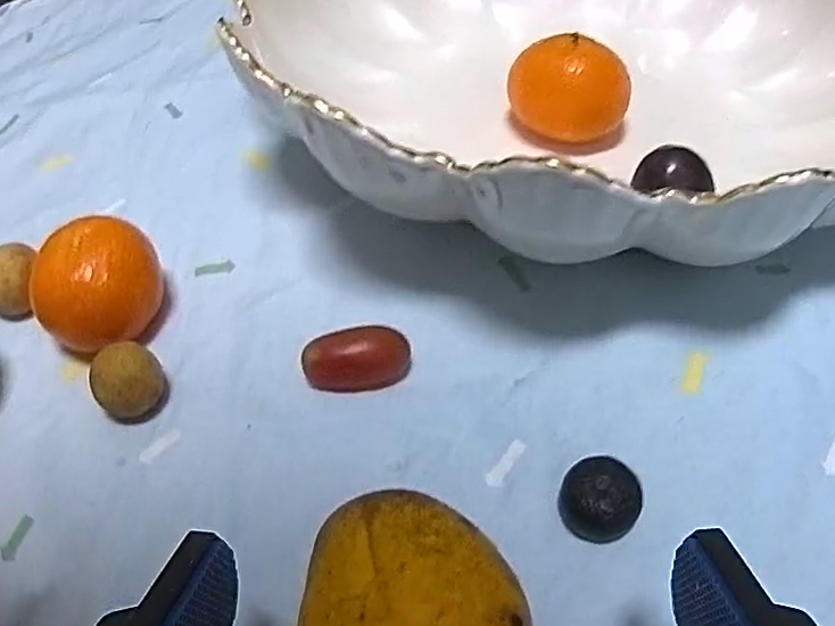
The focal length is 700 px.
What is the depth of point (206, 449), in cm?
18.5
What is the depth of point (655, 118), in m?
0.281
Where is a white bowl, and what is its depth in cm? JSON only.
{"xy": [382, 36], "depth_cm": 30.5}
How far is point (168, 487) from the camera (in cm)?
17.7
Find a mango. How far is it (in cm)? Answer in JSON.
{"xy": [414, 617], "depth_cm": 12.4}
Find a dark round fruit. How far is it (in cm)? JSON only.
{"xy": [603, 499], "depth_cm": 16.5}
